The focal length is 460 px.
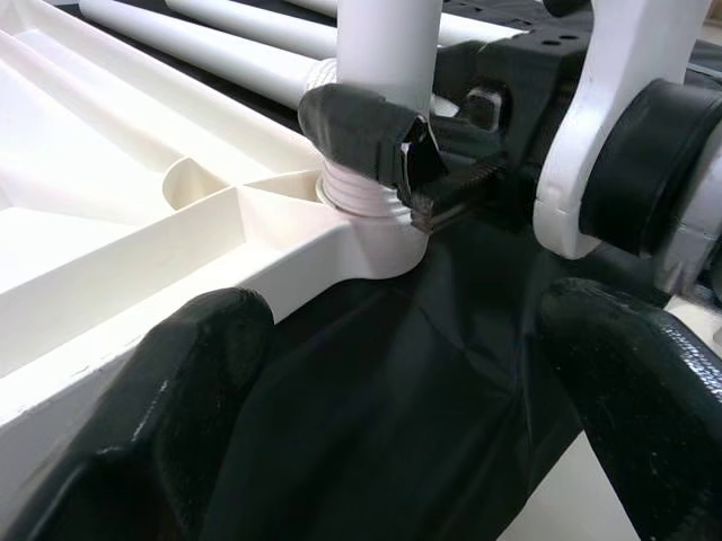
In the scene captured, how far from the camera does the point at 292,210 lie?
7.59 inches

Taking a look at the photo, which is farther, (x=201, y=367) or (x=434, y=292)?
(x=434, y=292)

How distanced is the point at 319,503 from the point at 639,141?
0.130 m

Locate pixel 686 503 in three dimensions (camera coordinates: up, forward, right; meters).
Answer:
(-0.031, 0.061, 0.043)

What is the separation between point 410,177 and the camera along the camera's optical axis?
4.98 inches

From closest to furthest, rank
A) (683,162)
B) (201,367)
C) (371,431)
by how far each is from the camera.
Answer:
(201,367) < (683,162) < (371,431)

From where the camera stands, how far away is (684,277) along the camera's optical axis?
0.114 m

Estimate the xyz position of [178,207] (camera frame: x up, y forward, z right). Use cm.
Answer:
(2.9, 20.9, -8.6)

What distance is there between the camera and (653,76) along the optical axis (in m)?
0.114

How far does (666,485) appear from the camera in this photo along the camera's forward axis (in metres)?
0.063

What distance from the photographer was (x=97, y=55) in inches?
12.02

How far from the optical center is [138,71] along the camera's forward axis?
0.931 feet

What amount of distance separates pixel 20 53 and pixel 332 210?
284mm

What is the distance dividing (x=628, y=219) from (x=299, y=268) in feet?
0.365

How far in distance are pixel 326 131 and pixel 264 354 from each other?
0.270ft

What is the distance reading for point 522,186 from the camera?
13.0cm

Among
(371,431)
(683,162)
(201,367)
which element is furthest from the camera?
(371,431)

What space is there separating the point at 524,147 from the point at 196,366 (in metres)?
0.104

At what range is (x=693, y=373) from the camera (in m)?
0.061

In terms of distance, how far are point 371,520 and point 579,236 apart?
10.2cm

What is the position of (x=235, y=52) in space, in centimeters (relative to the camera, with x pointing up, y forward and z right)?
(13.9, 28.9, -8.3)

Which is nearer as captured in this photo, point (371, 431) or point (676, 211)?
point (676, 211)

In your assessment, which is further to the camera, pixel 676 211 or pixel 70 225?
pixel 70 225
